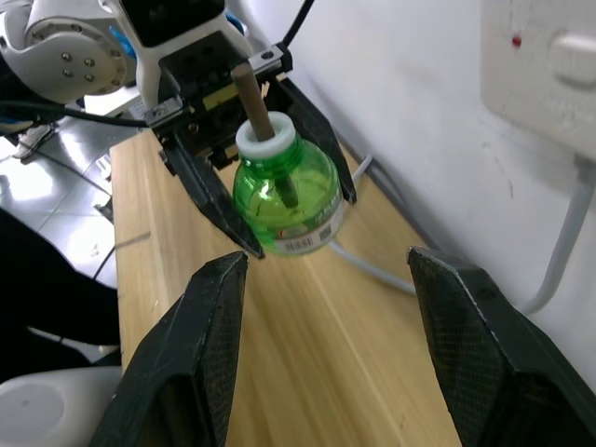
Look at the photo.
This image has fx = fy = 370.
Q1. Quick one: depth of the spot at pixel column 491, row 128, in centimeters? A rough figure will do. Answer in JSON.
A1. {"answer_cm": 22}

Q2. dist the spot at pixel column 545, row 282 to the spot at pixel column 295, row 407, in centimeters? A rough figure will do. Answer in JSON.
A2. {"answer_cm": 20}

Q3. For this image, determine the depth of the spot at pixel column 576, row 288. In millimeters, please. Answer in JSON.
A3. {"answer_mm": 211}

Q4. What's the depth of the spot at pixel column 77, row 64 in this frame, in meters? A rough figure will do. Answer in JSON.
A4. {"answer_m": 0.22}

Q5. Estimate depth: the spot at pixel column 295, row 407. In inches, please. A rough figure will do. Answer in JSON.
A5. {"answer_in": 11}

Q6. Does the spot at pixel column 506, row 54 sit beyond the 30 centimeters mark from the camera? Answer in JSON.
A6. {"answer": false}

